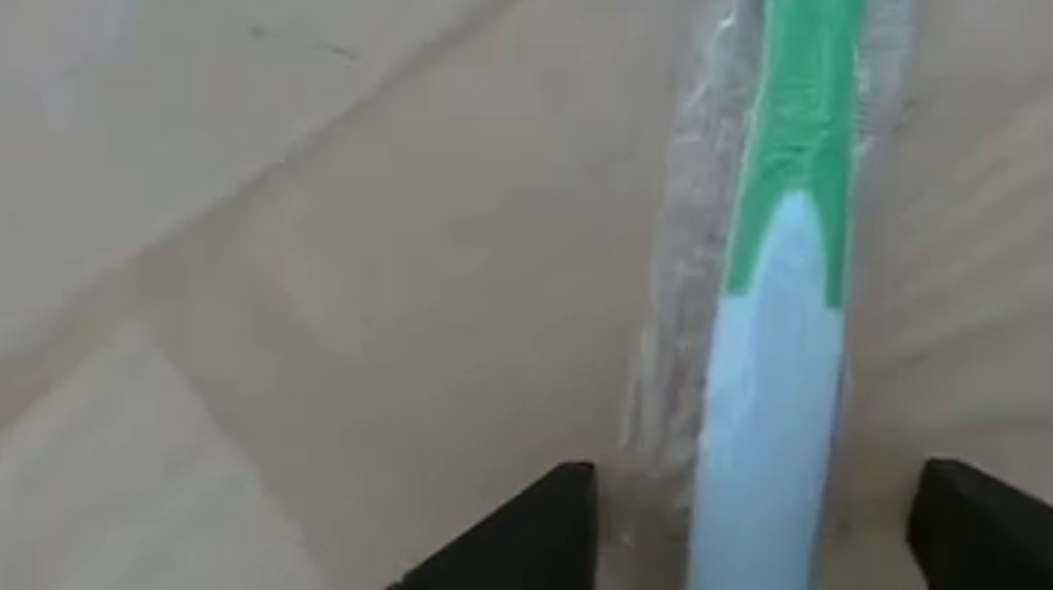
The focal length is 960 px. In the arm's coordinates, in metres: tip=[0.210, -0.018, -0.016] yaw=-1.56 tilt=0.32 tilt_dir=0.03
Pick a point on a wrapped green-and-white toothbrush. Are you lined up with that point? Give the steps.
Wrapped green-and-white toothbrush: pixel (766, 345)
Going straight down, the gripper lands at: (760, 494)
Error right in the picture ≈ -0.001 m
Error up in the picture ≈ 0.018 m
Picture right, in the arm's axes = (cos(yaw), sin(yaw)) = (cos(-1.56), sin(-1.56)) = (0.011, -1.000)
Picture up, in the arm's axes = (-sin(yaw), cos(yaw)) = (1.000, 0.011)
Move = error right × picture right + error up × picture up = -0.001 × (0.011, -1.000) + 0.018 × (1.000, 0.011) = (0.018, 0.001) m
Goal = tip + move = (0.210, -0.018) + (0.018, 0.001) = (0.228, -0.017) m
Distance to move = √(0.018² + 0.001²) = 0.018 m
Lined up (within 0.02 m)? 0.018 < 0.02, so yes
